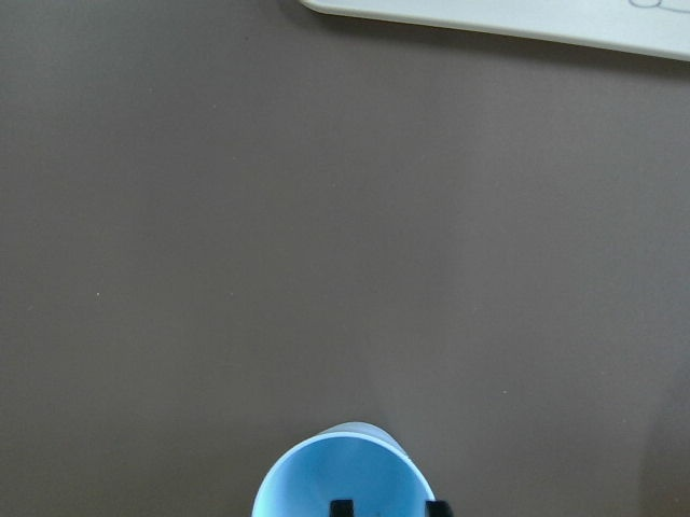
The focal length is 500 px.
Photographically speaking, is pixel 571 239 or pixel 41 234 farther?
pixel 41 234

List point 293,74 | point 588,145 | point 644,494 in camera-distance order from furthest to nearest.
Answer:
point 293,74 → point 588,145 → point 644,494

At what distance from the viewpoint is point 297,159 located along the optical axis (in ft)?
1.006

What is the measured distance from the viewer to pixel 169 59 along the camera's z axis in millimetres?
324

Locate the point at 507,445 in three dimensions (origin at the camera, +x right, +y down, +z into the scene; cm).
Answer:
(8.8, 10.3, 27.3)

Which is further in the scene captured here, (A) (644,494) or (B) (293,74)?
(B) (293,74)

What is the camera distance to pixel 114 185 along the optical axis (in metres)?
0.314

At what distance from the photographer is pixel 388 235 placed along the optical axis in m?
0.295

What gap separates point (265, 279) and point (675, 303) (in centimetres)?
23.2

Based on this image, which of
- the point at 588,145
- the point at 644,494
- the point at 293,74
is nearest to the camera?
the point at 644,494

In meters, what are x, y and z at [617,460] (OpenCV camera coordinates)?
(0.145, 0.109, 0.267)

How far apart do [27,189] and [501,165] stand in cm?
29.7

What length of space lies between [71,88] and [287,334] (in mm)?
216

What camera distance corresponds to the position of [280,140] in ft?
1.015

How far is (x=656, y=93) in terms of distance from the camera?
0.295 meters

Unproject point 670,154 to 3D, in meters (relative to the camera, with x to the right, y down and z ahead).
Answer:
(0.188, -0.060, 0.289)

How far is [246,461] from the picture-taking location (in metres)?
0.282

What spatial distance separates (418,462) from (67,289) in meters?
0.233

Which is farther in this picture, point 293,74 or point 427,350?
point 293,74

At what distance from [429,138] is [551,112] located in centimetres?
7.4

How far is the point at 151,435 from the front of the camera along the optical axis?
289 mm

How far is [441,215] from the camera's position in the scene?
0.294m

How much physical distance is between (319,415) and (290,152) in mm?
158
